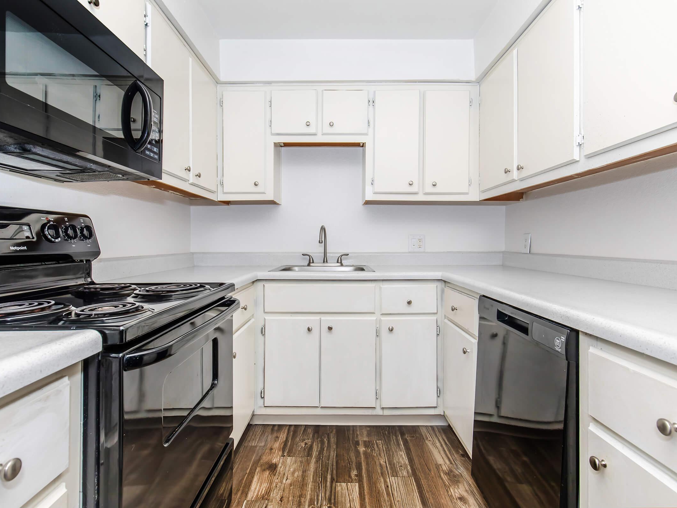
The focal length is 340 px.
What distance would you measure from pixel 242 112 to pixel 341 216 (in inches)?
37.8

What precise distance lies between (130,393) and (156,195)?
5.23 ft

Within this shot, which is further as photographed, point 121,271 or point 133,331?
point 121,271

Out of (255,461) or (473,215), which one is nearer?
(255,461)

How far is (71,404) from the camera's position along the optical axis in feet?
2.07

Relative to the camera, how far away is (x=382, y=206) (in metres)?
2.54

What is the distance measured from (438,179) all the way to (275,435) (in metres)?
1.82

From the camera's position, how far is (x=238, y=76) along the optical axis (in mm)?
2368

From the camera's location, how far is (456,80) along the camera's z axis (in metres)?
2.22

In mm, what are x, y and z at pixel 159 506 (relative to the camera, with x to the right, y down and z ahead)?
(-420, 594, 815)

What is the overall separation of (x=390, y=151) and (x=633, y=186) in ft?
4.15

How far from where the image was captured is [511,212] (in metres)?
2.45

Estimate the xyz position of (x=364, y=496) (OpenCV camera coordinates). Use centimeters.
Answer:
(11, 101, 143)

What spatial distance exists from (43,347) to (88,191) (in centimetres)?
114

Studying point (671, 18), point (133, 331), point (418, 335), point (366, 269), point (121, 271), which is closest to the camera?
point (133, 331)

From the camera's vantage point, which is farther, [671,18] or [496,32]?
[496,32]

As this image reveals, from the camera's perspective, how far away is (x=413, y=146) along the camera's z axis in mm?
2230

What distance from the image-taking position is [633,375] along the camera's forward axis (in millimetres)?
686

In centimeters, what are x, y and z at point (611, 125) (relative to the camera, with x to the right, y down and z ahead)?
(92, -43, 115)

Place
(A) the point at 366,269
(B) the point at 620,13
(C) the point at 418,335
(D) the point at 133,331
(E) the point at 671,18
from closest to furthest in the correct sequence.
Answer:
(D) the point at 133,331 → (E) the point at 671,18 → (B) the point at 620,13 → (C) the point at 418,335 → (A) the point at 366,269

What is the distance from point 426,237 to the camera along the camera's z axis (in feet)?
8.32

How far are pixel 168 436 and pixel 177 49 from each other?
1709 mm

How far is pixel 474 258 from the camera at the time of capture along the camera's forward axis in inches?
99.0
